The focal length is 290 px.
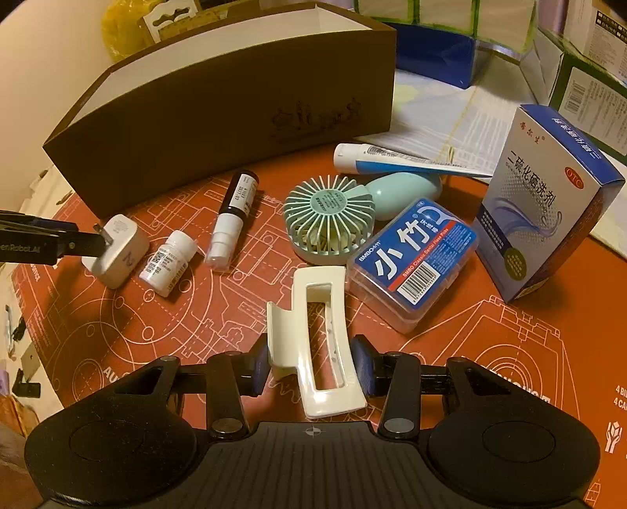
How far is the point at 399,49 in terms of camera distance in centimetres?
33.5

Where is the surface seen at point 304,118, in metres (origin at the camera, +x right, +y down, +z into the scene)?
(-0.008, -0.142, 0.249)

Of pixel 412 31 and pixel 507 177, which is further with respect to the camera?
pixel 412 31

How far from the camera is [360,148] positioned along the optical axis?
0.228m

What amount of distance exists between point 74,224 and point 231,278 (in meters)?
0.181

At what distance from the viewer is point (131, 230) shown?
8.33 inches

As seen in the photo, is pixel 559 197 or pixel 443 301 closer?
pixel 559 197

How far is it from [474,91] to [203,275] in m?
0.431

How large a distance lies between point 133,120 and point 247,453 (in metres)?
0.261

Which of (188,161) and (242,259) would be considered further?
(188,161)

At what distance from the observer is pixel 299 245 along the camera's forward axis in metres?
0.197

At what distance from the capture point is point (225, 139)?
24.4cm

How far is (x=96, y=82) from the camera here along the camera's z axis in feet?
0.848

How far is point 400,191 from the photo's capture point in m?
0.203

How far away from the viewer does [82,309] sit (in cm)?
20.9

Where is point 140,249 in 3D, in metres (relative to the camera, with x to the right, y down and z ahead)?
(-0.150, -0.018, 0.223)

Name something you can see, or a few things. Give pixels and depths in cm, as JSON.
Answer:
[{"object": "dark spray bottle", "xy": [235, 219], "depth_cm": 21.7}, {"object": "mint hand fan", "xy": [329, 219], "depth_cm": 18.8}, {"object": "small white pill bottle", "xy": [169, 262], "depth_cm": 19.6}, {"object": "upright blue-white carton", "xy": [549, 204], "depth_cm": 11.4}, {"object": "blue floss-pick case", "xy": [415, 259], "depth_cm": 16.8}, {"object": "toothpaste tube", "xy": [392, 161], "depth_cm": 21.2}]

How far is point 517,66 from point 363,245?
2.060 feet
